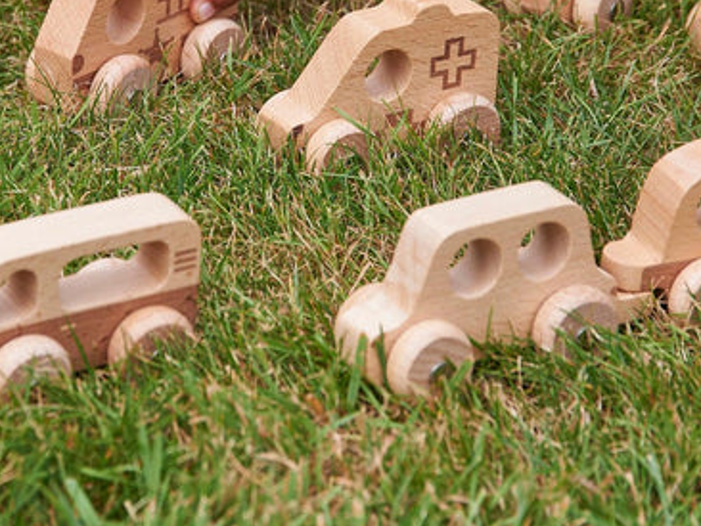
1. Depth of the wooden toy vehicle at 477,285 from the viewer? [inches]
Approx. 39.9 in.
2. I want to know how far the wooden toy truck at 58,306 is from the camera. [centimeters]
Approx. 98.8 cm.
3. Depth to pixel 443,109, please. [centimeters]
Approx. 112.2 cm.
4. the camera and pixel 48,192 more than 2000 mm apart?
No.
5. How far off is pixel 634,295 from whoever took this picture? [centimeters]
Approx. 103.4 cm.
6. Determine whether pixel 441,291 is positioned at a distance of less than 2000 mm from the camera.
Yes.
